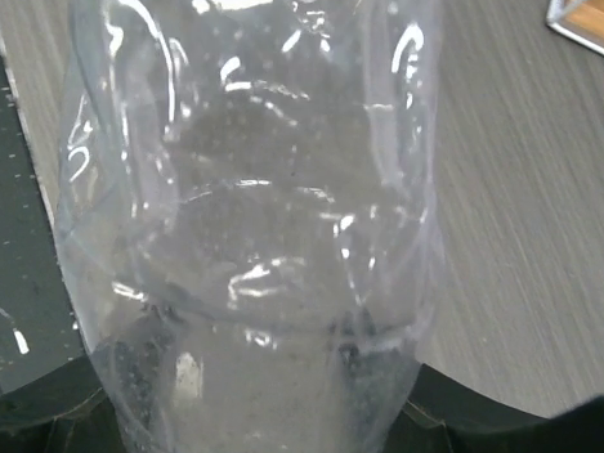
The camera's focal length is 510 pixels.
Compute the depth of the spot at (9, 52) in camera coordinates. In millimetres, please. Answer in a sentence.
The image puts the spot at (9, 52) at a depth of 289 millimeters.
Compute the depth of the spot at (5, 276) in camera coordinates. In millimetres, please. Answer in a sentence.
The image puts the spot at (5, 276) at a depth of 263 millimeters.
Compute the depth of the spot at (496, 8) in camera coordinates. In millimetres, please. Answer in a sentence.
The image puts the spot at (496, 8) at a depth of 384 millimeters.
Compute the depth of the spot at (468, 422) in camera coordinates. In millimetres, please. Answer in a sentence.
The image puts the spot at (468, 422) at a depth of 67 millimeters.
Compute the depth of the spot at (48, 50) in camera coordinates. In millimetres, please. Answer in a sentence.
The image puts the spot at (48, 50) at a depth of 295 millimeters.
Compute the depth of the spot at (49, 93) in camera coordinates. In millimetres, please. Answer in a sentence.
The image puts the spot at (49, 93) at a depth of 290 millimeters.
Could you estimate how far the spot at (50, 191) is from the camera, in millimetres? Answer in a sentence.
The camera sees the spot at (50, 191) at a depth of 279 millimeters.
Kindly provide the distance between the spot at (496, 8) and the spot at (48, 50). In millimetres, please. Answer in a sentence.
Taking depth into account, the spot at (496, 8) and the spot at (48, 50) are 309 millimeters apart.
